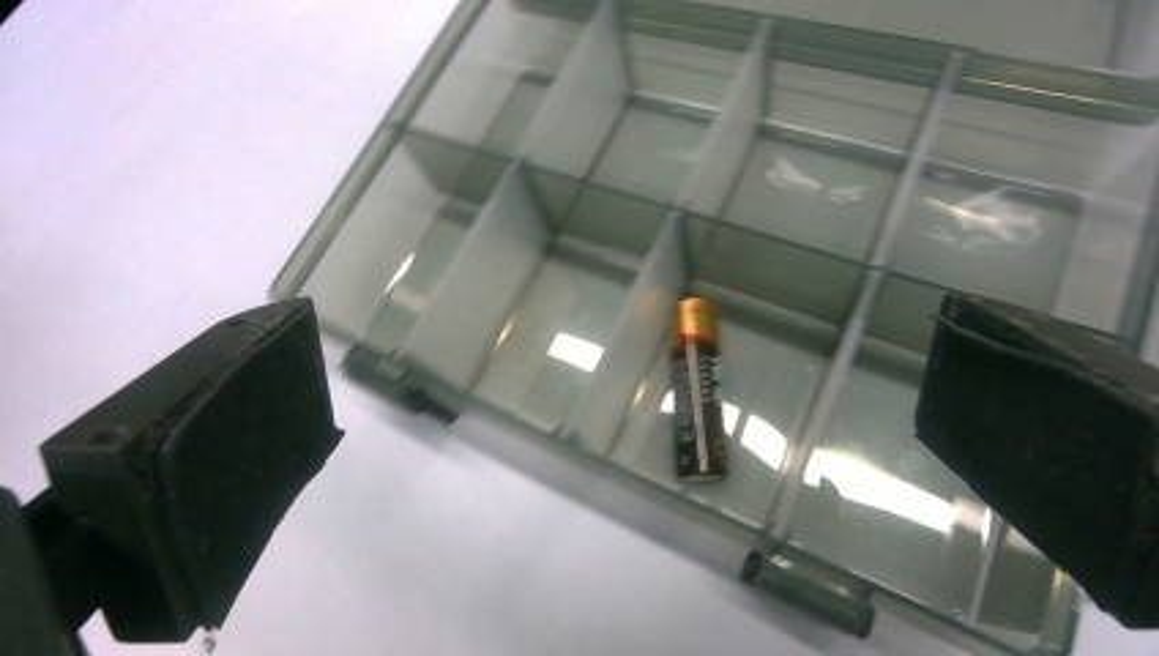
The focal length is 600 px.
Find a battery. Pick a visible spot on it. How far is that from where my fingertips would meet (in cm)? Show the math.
Where the fingertips would meet: at (625, 362), depth: about 11.2 cm
Battery: at (698, 416), depth: about 15.9 cm
Forward = object depth - fingertip depth = 15.9 - 11.2 = 4.7 cm
Right of the fingertips: about 2.3 cm
Down from the fingertips: about 1.7 cm
Total distance = sqrt(forward^2 + right^2 + down^2) = sqrt(4.7^2 + 2.3^2 + 1.7^2) = 5.5 cm
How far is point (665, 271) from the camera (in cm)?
15.6
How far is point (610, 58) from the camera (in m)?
0.19
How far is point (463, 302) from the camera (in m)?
0.17
